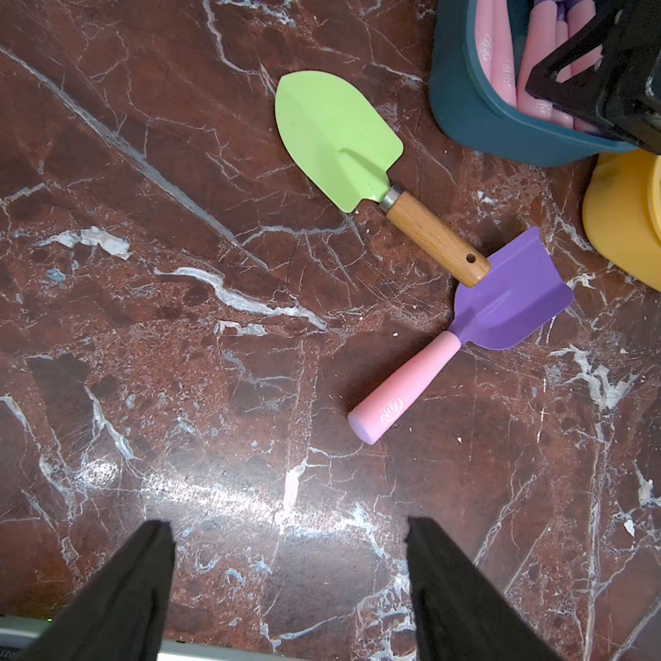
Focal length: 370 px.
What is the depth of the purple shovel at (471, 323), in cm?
29.3
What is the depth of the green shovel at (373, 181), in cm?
25.4
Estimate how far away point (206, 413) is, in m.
0.260
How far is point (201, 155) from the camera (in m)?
0.256
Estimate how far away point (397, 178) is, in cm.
28.5
